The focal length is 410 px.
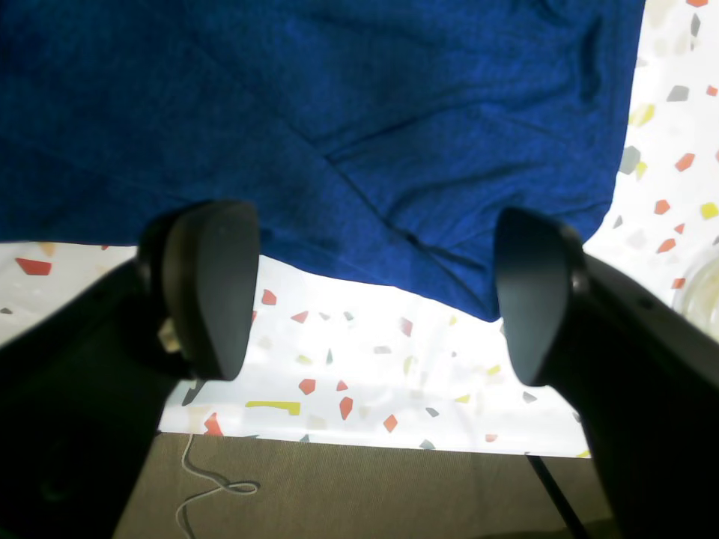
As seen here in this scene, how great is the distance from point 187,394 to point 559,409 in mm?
220

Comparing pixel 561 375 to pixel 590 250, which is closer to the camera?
pixel 561 375

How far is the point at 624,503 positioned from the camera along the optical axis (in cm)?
6.5

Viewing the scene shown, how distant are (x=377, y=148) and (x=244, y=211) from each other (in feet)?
0.38

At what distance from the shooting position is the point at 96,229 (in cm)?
19.2

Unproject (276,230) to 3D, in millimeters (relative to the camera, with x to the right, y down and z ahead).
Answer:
(-40, -19, 200)

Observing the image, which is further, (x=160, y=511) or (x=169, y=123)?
(x=160, y=511)

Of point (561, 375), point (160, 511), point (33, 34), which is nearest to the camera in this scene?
point (561, 375)

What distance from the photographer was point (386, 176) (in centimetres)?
19.9

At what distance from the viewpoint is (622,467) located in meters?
0.07

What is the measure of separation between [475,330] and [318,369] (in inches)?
3.62

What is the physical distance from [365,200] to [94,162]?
120mm

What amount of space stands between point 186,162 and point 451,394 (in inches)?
7.40

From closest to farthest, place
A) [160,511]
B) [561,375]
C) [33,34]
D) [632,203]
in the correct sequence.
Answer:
[561,375] < [33,34] < [632,203] < [160,511]

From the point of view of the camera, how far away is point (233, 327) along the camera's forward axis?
0.09m

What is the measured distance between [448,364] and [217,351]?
0.592 feet

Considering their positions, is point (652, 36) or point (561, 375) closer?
point (561, 375)

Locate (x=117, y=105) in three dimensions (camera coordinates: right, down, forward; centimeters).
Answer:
(-10.2, -6.9, 17.6)

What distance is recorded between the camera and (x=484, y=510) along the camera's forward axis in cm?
125.7

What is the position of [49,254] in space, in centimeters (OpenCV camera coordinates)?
(-14.8, -0.7, 19.9)

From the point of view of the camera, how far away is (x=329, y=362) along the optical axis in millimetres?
231

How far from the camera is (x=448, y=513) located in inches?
48.99

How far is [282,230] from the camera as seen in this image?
7.88 inches
